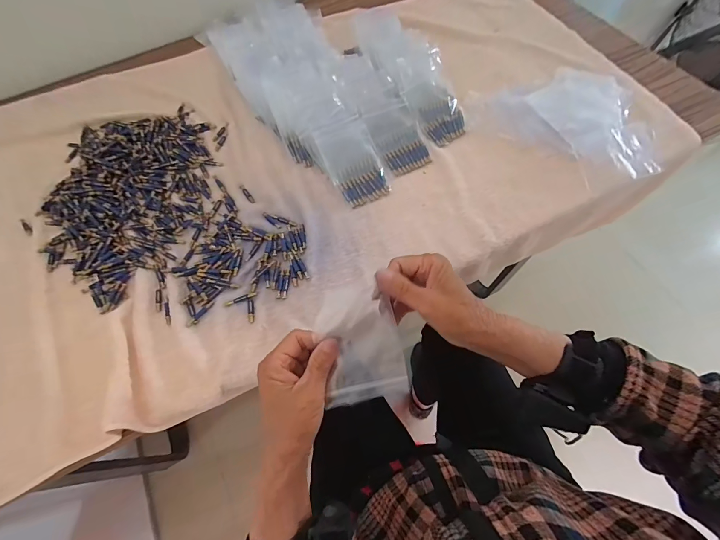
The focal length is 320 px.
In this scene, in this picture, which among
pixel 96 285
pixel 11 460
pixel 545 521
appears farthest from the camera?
pixel 96 285

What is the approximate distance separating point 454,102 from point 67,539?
1155 mm

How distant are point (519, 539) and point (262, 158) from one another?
0.524m

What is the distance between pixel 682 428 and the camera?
0.878ft

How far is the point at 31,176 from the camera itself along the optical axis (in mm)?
508

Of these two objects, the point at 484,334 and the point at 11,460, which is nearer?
the point at 484,334

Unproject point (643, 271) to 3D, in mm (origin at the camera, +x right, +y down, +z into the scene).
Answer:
(1093, 4, 1255)

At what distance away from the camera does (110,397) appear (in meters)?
0.341

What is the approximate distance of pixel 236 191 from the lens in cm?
48.2

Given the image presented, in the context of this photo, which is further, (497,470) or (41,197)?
(41,197)

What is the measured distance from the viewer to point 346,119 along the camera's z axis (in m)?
0.476

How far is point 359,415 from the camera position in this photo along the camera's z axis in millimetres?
620

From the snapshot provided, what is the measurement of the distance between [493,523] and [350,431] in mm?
415

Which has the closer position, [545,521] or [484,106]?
[545,521]

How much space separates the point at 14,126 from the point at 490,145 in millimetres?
775

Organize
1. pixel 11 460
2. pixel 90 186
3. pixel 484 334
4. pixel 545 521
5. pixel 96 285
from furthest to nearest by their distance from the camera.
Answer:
pixel 90 186 > pixel 96 285 > pixel 11 460 > pixel 484 334 > pixel 545 521

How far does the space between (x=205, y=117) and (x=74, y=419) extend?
474 mm

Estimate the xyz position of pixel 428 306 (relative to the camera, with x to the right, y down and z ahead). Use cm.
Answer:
(6.0, 3.2, 28.5)

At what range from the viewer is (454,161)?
1.583ft

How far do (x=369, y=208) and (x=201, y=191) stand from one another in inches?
9.95

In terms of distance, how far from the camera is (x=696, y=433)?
0.865 ft

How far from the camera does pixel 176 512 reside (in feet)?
3.090

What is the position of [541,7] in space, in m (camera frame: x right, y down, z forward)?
(0.357, -0.516, 0.640)
